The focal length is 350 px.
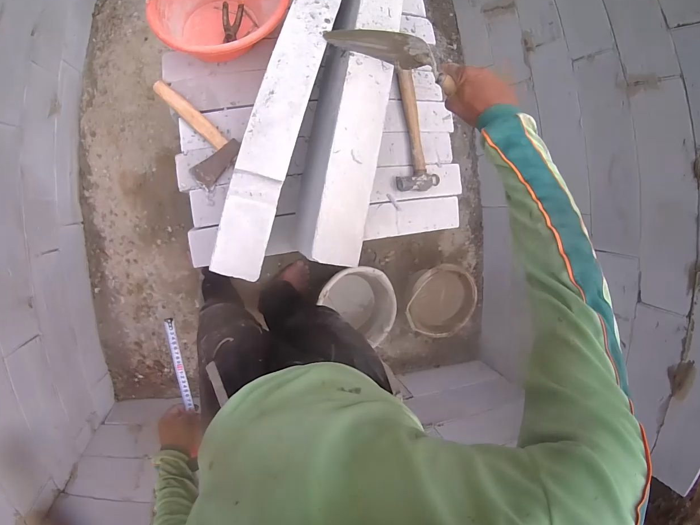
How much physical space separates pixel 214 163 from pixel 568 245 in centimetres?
58.1

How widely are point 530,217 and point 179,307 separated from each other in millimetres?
1142

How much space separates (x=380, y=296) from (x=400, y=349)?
30.1cm

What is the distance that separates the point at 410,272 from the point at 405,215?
675mm

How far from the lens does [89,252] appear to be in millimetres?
1007

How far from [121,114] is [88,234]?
18.13 inches

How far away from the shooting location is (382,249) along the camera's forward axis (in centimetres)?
133.8

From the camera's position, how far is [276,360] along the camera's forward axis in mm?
547

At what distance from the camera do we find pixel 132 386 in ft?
3.66

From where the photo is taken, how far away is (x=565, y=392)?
243 millimetres

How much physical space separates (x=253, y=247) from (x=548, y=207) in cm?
38.2

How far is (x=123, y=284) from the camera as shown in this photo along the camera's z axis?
3.558 ft

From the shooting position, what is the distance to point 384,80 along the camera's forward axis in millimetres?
482

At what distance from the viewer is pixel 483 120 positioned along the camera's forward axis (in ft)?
1.33

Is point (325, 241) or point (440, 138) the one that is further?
point (440, 138)

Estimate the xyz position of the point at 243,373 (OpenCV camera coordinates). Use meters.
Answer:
(-0.169, 0.179, 0.522)

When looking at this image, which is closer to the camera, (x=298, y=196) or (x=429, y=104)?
(x=298, y=196)

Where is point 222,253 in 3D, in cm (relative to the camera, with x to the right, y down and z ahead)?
(-17.4, -1.3, 45.6)

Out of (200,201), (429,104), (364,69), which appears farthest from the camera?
(429,104)

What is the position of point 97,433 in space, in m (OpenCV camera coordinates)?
(-0.859, 0.593, 0.854)

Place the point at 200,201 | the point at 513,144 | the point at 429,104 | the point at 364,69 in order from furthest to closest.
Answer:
the point at 429,104 > the point at 200,201 > the point at 364,69 > the point at 513,144

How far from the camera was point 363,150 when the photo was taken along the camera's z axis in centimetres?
49.2
